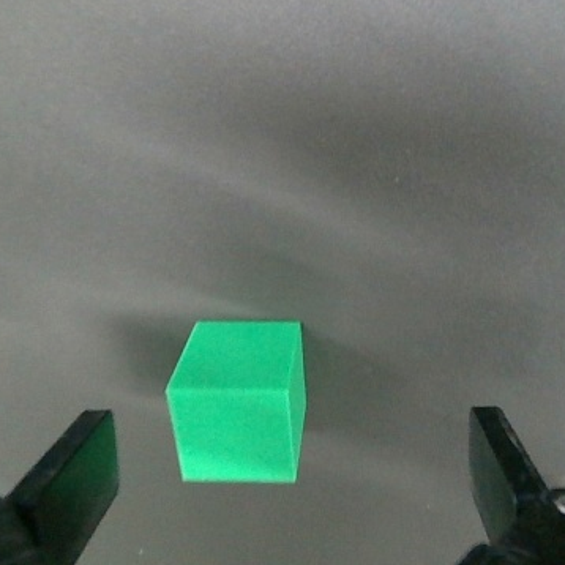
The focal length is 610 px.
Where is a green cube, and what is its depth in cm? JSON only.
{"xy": [239, 403], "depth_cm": 17.2}
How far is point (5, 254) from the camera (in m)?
0.194
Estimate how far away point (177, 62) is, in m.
0.167
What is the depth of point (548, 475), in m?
0.215
